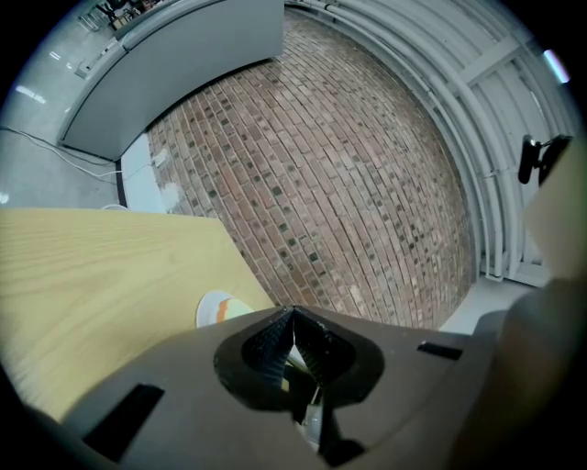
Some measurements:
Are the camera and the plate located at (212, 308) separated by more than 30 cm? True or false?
False.

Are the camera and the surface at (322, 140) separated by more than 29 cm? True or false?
True.

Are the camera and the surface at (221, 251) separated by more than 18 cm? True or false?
True.

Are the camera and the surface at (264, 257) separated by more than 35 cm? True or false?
True.

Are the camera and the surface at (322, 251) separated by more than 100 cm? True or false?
False.

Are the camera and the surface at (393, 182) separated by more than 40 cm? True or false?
True.

